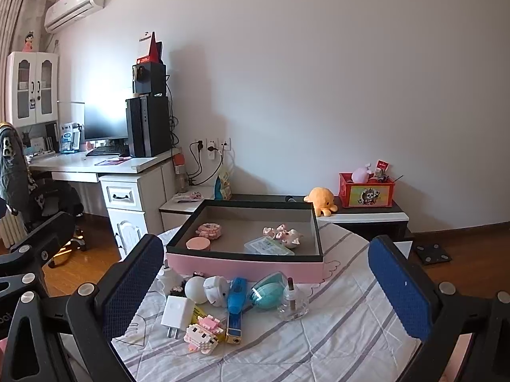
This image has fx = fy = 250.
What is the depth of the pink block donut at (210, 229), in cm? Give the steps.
True size ~ 5.9 cm
Edge pixels: (195, 231), (221, 231)
Size in the image = 221 - 195 = 26 px
Depth = focal length * true size / size in the image = 250 * 5.9 / 26 = 56.7 cm
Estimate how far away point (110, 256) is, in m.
1.491
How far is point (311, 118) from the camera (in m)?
1.529
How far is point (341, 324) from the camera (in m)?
0.286
